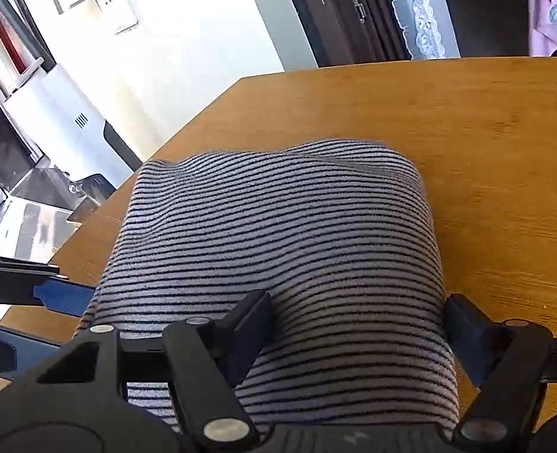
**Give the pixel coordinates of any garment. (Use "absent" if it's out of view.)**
<279, 235>

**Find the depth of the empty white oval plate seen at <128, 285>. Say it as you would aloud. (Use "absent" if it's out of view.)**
absent

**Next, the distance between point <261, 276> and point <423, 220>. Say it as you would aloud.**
seven centimetres

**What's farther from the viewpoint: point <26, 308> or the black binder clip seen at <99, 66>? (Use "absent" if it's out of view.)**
absent

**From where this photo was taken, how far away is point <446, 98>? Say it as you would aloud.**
thirty-two centimetres

